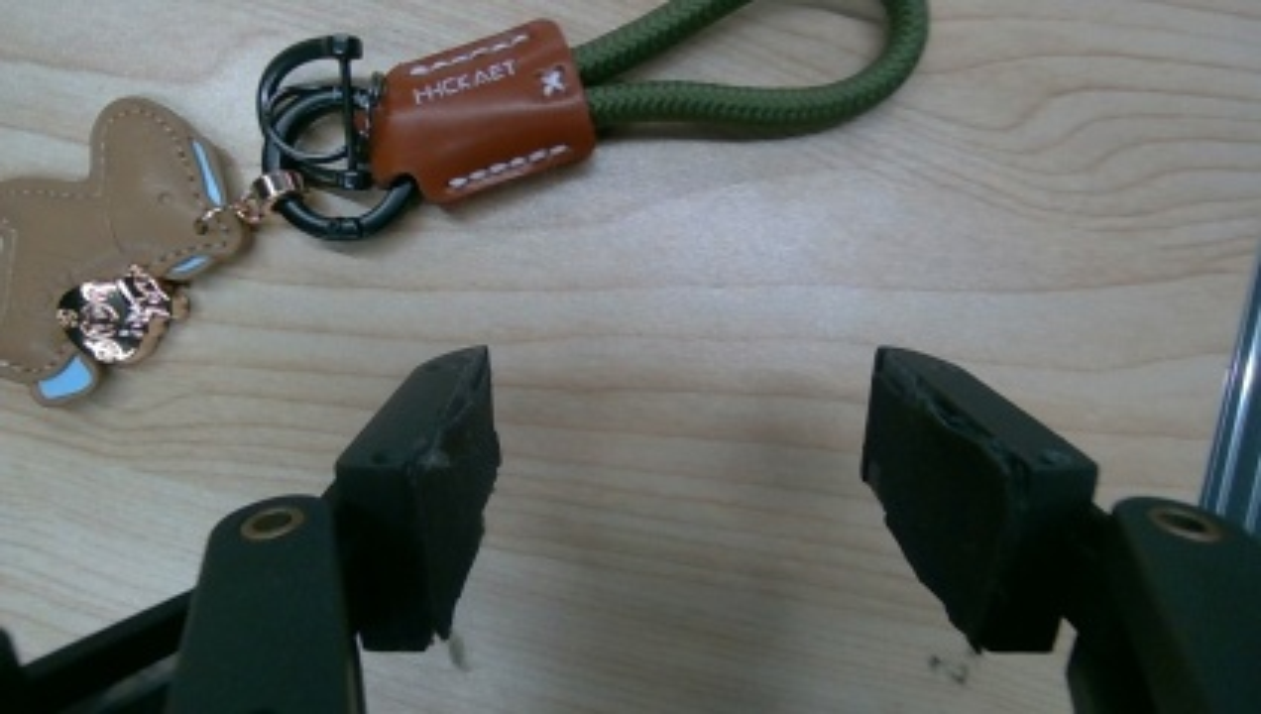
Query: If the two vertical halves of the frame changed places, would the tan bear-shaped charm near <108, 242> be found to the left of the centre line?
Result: no
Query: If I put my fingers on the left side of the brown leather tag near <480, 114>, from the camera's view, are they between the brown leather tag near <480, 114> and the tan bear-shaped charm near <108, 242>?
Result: yes
